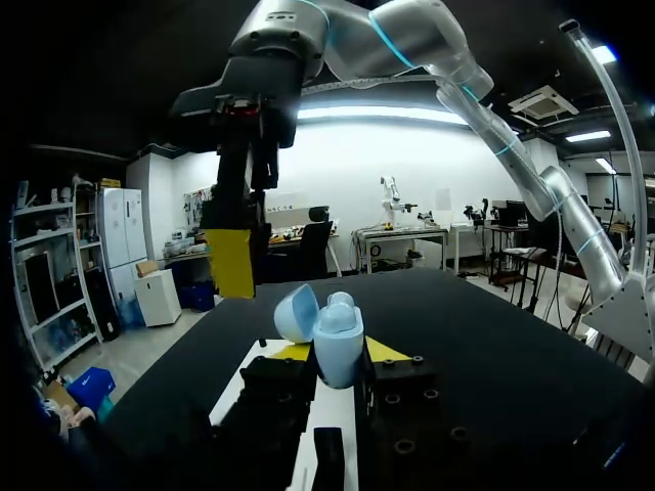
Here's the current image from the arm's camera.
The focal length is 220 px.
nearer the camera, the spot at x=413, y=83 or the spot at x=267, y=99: The spot at x=267, y=99
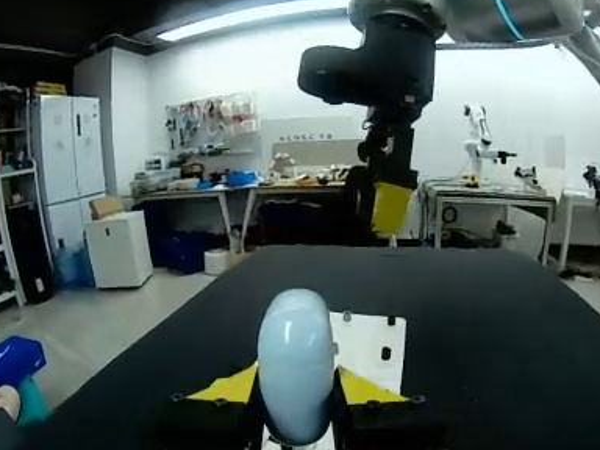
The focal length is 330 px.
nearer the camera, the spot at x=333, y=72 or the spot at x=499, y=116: The spot at x=333, y=72
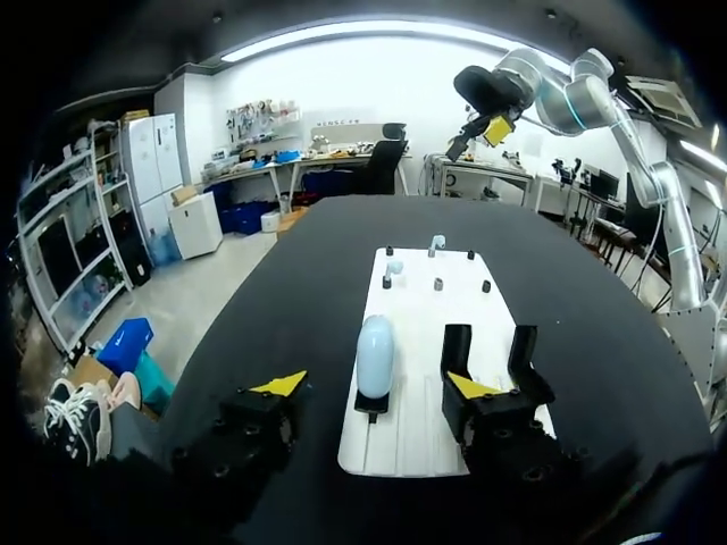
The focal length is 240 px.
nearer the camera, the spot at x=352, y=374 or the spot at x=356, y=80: The spot at x=352, y=374
